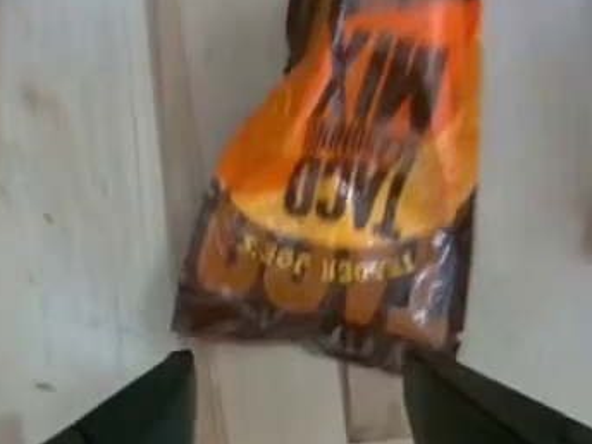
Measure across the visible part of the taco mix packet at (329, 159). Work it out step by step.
Real span ≈ 6.9 cm
Edge pixels: (228, 143), (476, 183)
Span in the image = sqrt((476 - 228)^2 + (183 - 143)^2) = 251 px
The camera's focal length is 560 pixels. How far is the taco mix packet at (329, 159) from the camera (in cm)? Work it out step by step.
Distance = focal length * real span / span in the image = 560 * 6.9 / 251 = 15.4 cm
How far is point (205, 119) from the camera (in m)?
0.16
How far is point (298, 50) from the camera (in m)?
0.15
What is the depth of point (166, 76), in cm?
16.1
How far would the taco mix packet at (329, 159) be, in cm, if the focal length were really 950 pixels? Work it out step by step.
Distance = focal length * real span / span in the image = 950 * 6.9 / 251 = 26.1 cm
